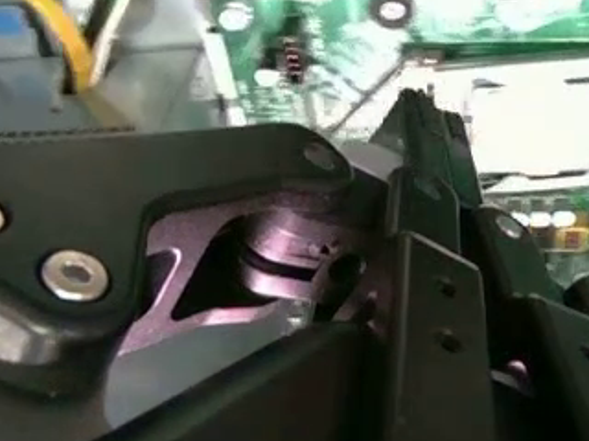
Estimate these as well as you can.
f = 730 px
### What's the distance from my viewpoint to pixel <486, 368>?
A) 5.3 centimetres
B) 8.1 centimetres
B)

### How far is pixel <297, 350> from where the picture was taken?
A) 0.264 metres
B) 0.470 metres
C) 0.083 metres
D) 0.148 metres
C)

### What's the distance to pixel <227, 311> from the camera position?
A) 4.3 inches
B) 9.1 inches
A)

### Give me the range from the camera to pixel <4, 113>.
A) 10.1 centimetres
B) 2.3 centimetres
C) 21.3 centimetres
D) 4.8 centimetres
C)

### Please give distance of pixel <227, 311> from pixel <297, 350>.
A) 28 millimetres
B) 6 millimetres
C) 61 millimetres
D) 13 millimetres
A)

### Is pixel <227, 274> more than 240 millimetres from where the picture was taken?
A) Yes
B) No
B)

